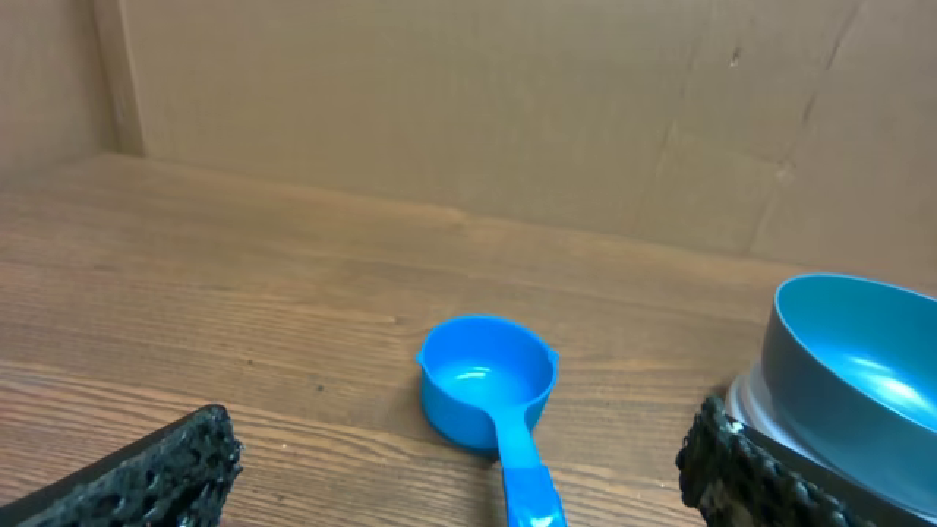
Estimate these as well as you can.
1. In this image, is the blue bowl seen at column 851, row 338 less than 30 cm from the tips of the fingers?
Nope.
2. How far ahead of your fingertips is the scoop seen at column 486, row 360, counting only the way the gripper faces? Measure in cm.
Around 21.1 cm.
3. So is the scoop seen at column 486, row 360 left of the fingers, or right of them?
Right.
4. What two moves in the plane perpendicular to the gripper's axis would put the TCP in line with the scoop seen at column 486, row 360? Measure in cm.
Right by 1.3 cm; down by 14.4 cm.
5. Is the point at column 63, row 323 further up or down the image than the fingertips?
Up.
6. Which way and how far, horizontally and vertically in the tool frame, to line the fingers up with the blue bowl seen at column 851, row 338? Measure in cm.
Right by 28.2 cm; down by 13.0 cm.
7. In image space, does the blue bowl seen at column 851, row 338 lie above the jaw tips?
Yep.
